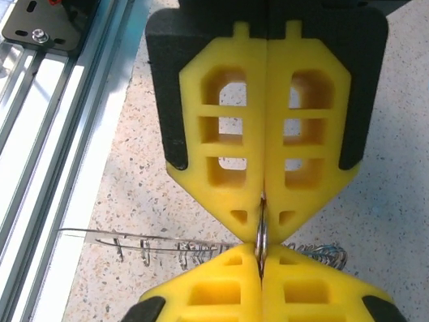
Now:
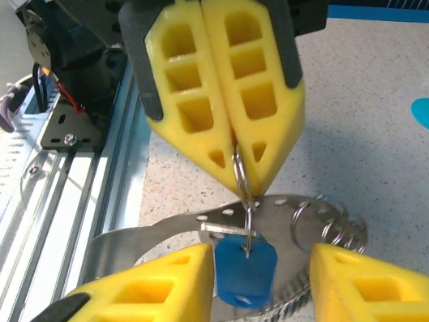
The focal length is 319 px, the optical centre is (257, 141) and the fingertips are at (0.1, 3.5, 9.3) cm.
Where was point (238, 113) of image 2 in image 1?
[275, 179]
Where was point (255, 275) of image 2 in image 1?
out of view
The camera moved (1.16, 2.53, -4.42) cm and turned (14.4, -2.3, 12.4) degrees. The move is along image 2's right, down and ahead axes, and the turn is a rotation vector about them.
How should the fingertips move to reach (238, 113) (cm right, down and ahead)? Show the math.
In image 1: (275, 179)
Lens distortion: small
Corrected for the turn = (275, 179) rotated by (-14.4, 2.3, -12.4) degrees = (307, 258)
Shift in y = 258 - 113 = 145 px
Pixels from centre = 258 - 141 = 117 px
Depth = (focal length × move down - pixels from centre × move ahead) / shift = (319 × 2.53 - 117 × (-4.42)) / 145 = (807.07 - (-517.14)) / 145 = 1324.21 / 145 = 9.1 cm
Right of the camera = (x - centre x) × depth / focal length = (238 - 257) × 9.1 / 319 = -0.5 cm
Down from the camera = (y - centre y) × depth / focal length = (113 - 141) × 9.1 / 319 = -0.8 cm
Offset = (right, down, depth) - fingertips = (-0.5, -0.8, 9.1) - (0.1, 3.5, 9.3) = (-0.6, -4.3, -0.2) cm
Between the fingers? no
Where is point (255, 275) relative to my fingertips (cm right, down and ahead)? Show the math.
In image 1: out of view, so can't triangulate
Depth by eye ≈ 10.3 cm
Right of the camera = (x - centre x) × depth / focal length = (255 - 257) × 10.3 / 319 = -0.1 cm
Down from the camera = (y - centre y) × depth / focal length = (275 - 141) × 10.3 / 319 = 4.3 cm
Offset = (right, down, depth) - fingertips = (-0.1, 4.3, 10.3) - (0.1, 3.5, 9.3) = (-0.2, 0.8, 1.0) cm
Between the fingers? maybe
